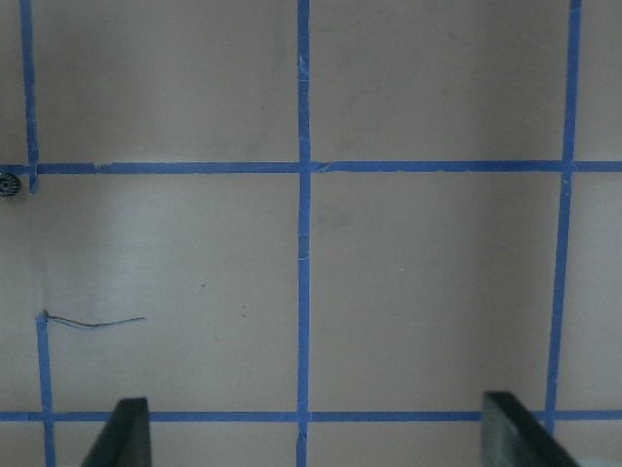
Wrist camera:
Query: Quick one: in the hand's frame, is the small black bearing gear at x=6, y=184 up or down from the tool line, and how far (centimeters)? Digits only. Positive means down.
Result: -4.8
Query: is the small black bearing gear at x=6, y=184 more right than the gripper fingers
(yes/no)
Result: no
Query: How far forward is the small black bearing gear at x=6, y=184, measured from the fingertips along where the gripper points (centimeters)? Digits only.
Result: 33.9
